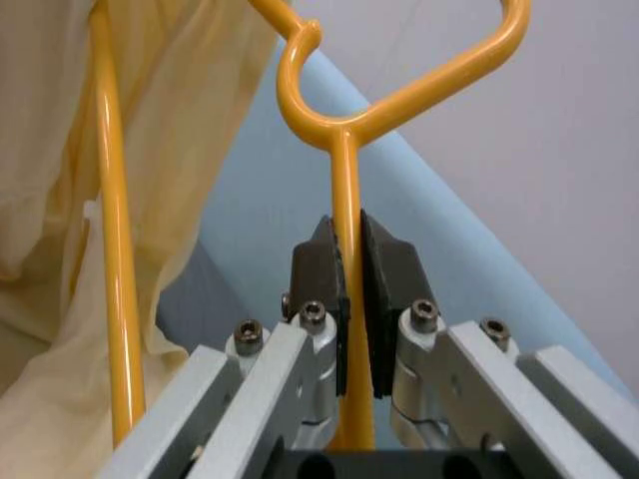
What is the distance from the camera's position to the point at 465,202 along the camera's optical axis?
0.62m

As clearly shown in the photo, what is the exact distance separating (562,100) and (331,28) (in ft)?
1.47

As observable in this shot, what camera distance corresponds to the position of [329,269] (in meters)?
0.10

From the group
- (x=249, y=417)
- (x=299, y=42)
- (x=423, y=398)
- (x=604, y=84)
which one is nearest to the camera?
(x=249, y=417)

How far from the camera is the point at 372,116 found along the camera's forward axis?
0.14m

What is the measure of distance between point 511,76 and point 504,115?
51 mm

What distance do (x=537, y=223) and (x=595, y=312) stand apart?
144 mm

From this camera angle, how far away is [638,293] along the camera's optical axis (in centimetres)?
52.0

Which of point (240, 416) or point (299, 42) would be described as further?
point (299, 42)

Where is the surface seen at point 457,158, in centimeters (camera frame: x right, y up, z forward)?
(27.0, 12.1, 61.8)

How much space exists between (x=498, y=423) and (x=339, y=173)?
0.09m

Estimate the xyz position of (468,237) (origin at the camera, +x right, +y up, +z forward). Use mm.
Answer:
(232, 6, 494)

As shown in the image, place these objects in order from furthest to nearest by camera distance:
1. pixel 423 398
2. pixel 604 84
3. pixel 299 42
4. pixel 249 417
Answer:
pixel 604 84, pixel 299 42, pixel 423 398, pixel 249 417

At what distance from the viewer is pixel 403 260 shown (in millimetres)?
107

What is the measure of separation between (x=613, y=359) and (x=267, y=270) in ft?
1.98

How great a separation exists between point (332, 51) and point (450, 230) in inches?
15.79

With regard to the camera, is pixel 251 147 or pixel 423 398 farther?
pixel 251 147

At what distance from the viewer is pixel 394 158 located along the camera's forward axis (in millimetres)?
521

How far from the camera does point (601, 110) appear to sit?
52.2cm

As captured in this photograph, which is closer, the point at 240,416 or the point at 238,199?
the point at 240,416

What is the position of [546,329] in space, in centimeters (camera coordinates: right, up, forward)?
(33.4, -9.5, 46.6)

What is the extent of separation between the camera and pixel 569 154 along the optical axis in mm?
543

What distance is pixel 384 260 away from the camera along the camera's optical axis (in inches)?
4.20
